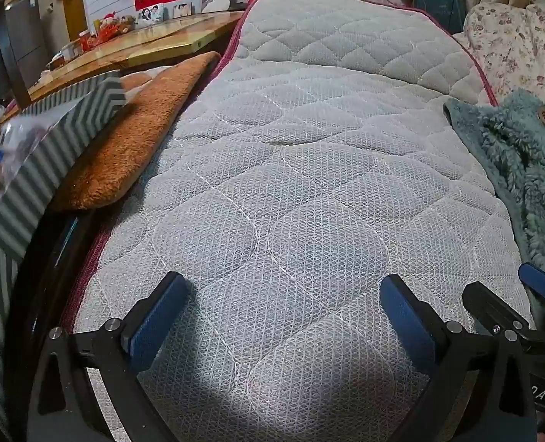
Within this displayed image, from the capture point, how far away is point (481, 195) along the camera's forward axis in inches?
5.86

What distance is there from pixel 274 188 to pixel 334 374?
105 millimetres

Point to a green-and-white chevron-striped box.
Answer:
(56, 143)

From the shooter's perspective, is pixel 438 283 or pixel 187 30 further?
pixel 187 30

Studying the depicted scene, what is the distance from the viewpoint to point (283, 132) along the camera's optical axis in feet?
0.578

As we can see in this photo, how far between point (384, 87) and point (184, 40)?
41.2cm

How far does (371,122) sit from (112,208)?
0.754 feet

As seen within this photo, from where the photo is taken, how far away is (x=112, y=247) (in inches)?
4.66

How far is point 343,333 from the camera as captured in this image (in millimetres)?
89

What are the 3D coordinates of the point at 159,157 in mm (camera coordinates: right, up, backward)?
(-89, 49, -164)

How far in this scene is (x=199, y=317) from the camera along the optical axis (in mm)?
95

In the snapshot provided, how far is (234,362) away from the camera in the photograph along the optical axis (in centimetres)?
8.3

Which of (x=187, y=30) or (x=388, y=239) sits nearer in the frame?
(x=388, y=239)

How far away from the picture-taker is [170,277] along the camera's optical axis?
9.6 cm

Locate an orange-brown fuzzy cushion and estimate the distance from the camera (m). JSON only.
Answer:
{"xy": [140, 132], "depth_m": 0.156}

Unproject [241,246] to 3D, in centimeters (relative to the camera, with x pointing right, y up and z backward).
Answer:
(-1.5, -1.3, -11.7)

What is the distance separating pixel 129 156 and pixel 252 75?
0.662ft

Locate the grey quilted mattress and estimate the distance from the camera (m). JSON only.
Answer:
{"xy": [286, 163], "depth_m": 0.153}

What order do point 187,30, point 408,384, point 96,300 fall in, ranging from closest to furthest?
1. point 408,384
2. point 96,300
3. point 187,30

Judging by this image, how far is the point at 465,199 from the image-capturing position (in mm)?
141
